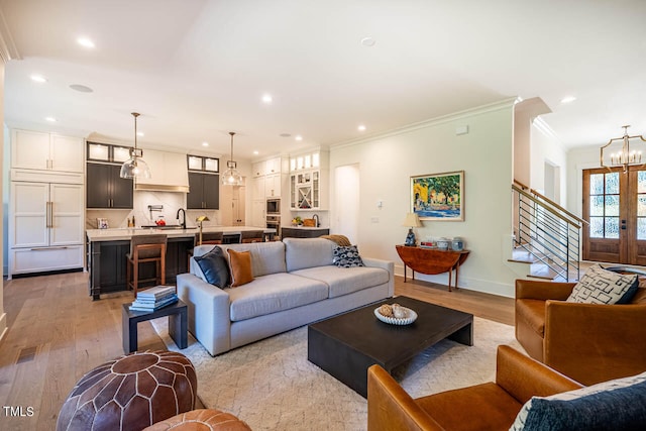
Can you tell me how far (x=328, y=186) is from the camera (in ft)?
22.6

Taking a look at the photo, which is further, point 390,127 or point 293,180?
point 293,180

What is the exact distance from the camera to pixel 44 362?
2291 millimetres

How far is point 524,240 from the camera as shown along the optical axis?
15.0 feet

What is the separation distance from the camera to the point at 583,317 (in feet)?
6.12

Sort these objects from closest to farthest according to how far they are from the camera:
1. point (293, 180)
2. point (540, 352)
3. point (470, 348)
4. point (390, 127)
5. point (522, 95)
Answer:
point (540, 352) < point (470, 348) < point (522, 95) < point (390, 127) < point (293, 180)

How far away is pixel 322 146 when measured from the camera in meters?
6.70

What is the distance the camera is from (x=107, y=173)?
6.13 m

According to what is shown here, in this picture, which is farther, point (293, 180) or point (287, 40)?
point (293, 180)

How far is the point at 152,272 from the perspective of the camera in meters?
4.52

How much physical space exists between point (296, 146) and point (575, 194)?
6.88m

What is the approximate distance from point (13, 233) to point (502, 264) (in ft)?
26.7

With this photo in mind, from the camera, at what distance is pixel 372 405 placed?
1163mm

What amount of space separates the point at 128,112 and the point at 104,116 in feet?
1.85

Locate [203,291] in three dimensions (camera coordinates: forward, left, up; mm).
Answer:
(2518, 1057, -669)

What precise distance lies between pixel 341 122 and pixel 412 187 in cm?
173

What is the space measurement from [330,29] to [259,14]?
0.60 m

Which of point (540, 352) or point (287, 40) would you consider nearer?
point (540, 352)

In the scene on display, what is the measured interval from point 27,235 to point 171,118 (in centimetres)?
341

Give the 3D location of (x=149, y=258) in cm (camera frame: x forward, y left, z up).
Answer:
(410, 249, -62)

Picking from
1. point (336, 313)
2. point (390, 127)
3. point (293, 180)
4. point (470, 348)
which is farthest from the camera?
point (293, 180)

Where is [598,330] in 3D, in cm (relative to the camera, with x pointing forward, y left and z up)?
(184, -177, -74)

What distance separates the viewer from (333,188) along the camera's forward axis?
22.4ft
